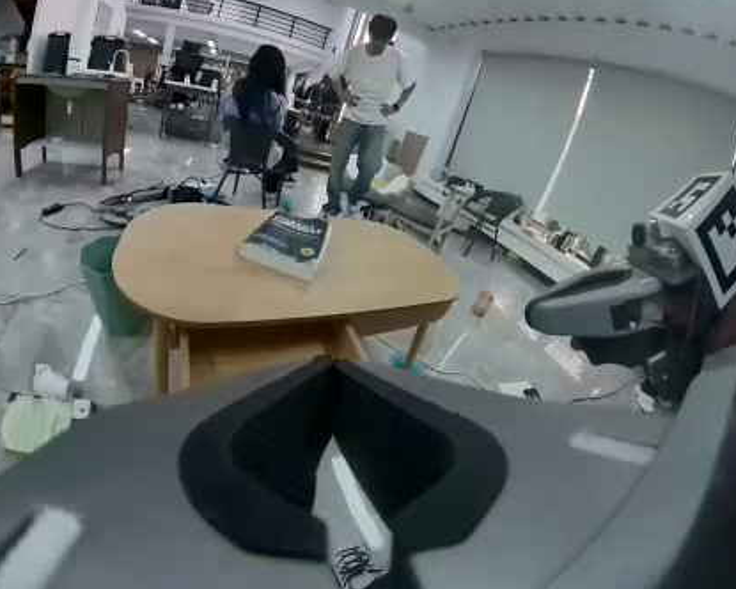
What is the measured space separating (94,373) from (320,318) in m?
0.747

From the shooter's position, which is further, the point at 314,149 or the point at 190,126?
the point at 314,149

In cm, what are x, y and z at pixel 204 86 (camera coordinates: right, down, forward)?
(-237.3, -298.4, 269.6)

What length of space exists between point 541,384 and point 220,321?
159.4cm

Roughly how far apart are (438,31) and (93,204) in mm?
5463

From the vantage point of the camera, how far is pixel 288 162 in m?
1.631

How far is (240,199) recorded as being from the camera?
1839 millimetres

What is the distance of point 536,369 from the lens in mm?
1484

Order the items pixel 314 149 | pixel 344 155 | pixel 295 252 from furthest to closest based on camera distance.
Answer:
1. pixel 314 149
2. pixel 344 155
3. pixel 295 252

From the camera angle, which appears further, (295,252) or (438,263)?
(438,263)

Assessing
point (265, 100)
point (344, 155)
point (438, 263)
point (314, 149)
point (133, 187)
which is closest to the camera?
point (438, 263)

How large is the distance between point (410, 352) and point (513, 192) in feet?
10.396

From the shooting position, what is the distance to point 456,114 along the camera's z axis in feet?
11.551

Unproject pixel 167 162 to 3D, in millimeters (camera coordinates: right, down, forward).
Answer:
(-1946, -1211, 1944)

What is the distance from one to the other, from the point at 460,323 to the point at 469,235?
6.112 ft

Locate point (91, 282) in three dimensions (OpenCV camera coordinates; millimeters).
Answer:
(-777, 15, 538)

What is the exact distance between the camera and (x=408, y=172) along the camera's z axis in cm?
441.8

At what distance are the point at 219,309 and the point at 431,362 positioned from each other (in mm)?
1030

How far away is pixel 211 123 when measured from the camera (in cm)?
285.7

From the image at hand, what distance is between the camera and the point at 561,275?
8.748ft

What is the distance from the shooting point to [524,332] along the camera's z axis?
180.5cm

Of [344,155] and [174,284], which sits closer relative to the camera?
[174,284]

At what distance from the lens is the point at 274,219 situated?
702 millimetres
